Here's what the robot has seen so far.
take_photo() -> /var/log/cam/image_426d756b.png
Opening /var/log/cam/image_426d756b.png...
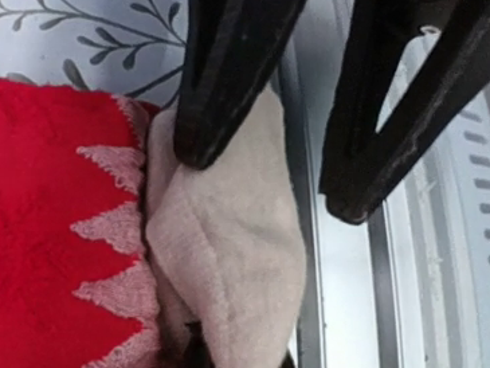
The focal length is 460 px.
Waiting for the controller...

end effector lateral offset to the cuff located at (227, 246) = Left 0.2 centimeters
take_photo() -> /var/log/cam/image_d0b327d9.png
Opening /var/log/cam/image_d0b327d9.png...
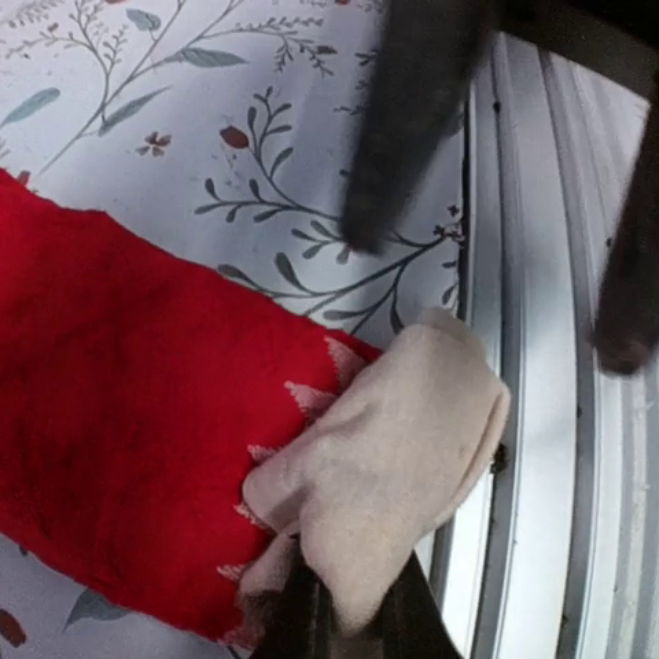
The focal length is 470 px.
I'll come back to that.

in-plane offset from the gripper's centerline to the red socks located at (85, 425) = Left 5.9 centimeters, then up 2.9 centimeters
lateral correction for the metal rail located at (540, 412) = Right
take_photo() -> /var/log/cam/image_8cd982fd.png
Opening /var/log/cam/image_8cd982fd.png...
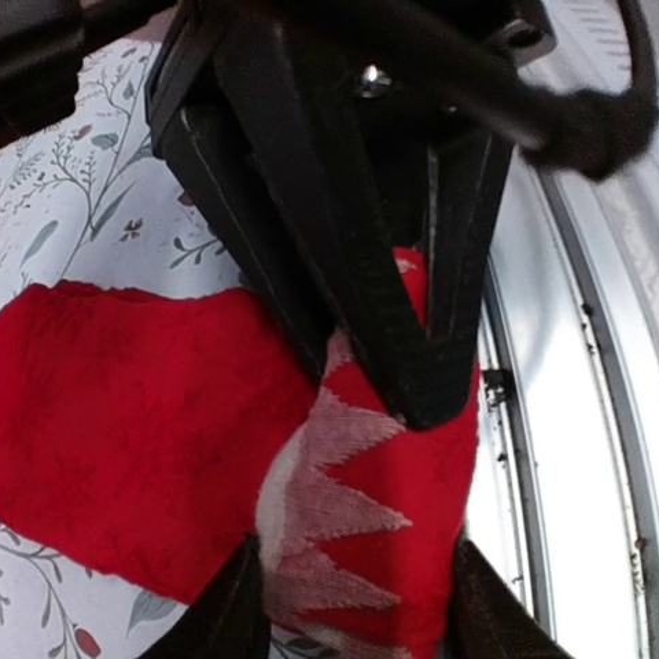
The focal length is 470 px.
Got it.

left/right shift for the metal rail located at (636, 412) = Right 7.1 centimeters
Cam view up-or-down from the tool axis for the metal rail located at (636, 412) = Up
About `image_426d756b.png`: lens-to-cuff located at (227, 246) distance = 8.3 centimeters
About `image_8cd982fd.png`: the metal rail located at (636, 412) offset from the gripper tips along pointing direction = 2.1 centimeters
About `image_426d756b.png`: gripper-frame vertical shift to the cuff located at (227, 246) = Up 3.0 centimeters
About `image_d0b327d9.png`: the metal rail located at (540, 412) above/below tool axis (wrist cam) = Up 0.8 centimeters
